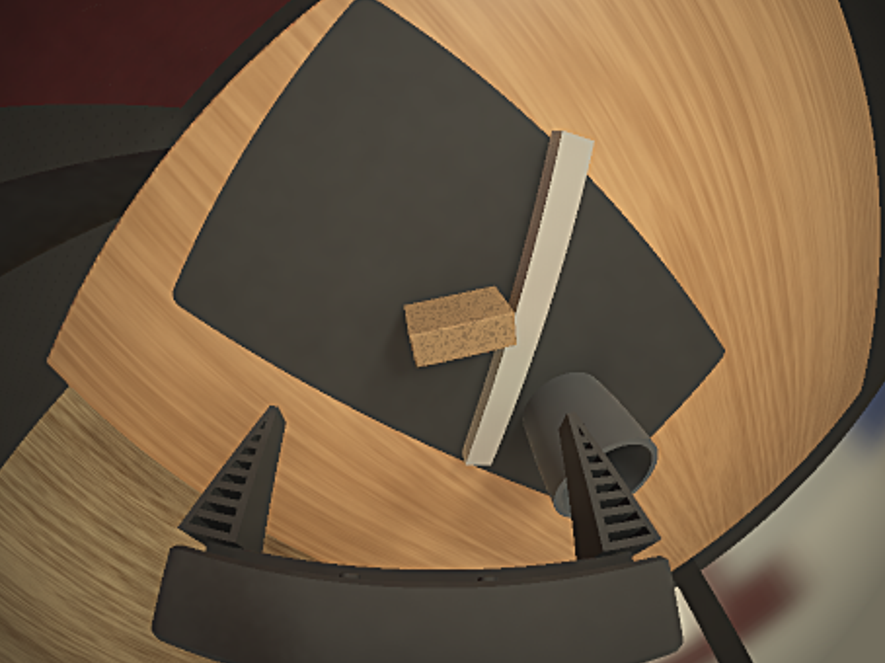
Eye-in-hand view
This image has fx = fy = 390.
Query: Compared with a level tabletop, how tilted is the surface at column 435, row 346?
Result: Approximately 0 degrees
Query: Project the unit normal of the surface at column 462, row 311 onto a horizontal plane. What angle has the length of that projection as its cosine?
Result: Approximately 0 degrees
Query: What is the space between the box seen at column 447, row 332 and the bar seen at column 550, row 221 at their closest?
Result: Approximately 0.5 cm
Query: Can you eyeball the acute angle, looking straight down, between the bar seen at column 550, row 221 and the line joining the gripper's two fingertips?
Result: Approximately 81 degrees
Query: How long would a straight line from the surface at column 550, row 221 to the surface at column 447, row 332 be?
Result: Approximately 7.9 cm
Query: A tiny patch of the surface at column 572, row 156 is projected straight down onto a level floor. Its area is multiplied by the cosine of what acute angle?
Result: Approximately 0 degrees
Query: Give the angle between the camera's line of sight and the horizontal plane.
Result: Approximately 60 degrees
